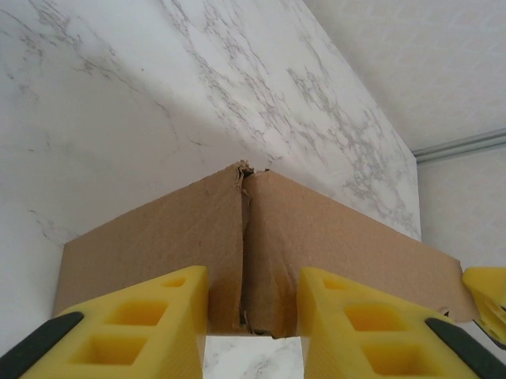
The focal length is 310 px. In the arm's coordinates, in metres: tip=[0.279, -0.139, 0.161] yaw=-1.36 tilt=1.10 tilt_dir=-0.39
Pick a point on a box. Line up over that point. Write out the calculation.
Box: at (158, 237)
Going straight down, the gripper lands at: (255, 284)
Gap right in the image: about -0.007 m
Gap up in the image: about 0.019 m
Image right, in the arm's axes = (cos(yaw), sin(yaw)) = (cos(-1.36), sin(-1.36)) = (0.209, -0.978)
Image up, in the arm's axes = (-sin(yaw), cos(yaw)) = (0.978, 0.209)
Move = gap right * image right + gap up * image up = -0.007 * (0.209, -0.978) + 0.019 * (0.978, 0.209) = (0.017, 0.011) m
Goal = tip + move = (0.279, -0.139) + (0.017, 0.011) = (0.296, -0.128) m
Distance to move = sqrt(0.017^2 + 0.011^2) = 0.02025 m
Already lined up (within 0.02 m)? 0.02025 >= 0.02, so no
